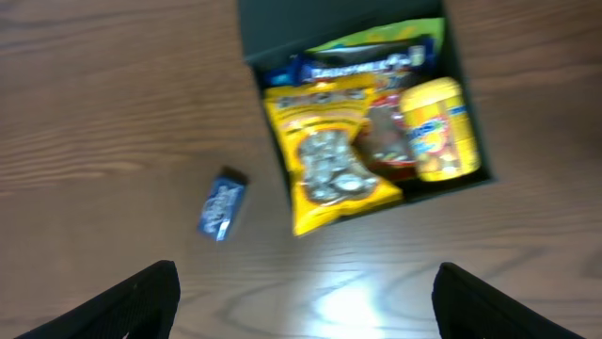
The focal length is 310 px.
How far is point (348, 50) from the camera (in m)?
0.309
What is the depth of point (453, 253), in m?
0.361
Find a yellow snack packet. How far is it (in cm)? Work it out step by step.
Location: (316, 111)
Edge pixels: (318, 83), (348, 215)
Size in the image = √((348 − 318)² + (215 − 83)²) = 135 px
True size ≈ 13.8 cm
Depth = focal length × true size / size in the image = 310 × 13.8 / 135 = 31.7 cm
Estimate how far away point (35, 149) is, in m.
0.443
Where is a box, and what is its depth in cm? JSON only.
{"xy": [287, 27], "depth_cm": 30.5}
